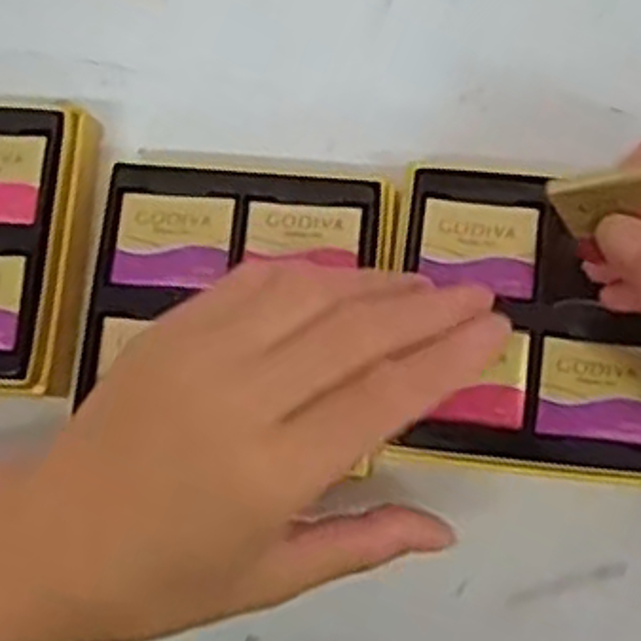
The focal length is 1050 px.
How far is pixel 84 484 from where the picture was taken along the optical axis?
1.028 ft

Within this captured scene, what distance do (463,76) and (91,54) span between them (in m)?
0.142

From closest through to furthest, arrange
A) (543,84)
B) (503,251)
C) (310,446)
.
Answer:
1. (310,446)
2. (503,251)
3. (543,84)

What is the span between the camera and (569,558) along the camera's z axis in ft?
1.173

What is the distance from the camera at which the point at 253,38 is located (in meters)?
0.396

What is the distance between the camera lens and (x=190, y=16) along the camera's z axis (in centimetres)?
40.2

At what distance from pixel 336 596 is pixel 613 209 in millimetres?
161

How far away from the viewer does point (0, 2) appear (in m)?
0.409

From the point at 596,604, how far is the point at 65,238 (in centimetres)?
21.6

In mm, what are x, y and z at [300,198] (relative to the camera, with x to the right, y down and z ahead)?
(-7, -42, 357)

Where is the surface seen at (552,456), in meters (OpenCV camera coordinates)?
(0.074, 0.043, 0.339)

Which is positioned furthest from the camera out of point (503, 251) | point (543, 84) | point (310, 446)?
point (543, 84)

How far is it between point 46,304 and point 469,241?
0.142m

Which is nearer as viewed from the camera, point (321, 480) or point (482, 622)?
point (321, 480)

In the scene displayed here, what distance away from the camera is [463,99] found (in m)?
0.380

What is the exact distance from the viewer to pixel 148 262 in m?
0.360

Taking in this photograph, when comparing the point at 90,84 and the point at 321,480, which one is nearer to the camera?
the point at 321,480

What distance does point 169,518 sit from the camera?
0.301m

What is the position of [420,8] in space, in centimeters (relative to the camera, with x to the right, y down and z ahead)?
(3.7, -11.8, 38.7)

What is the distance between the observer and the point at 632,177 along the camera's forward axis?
0.288 m

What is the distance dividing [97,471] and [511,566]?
0.140 m

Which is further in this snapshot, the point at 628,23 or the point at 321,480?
the point at 628,23
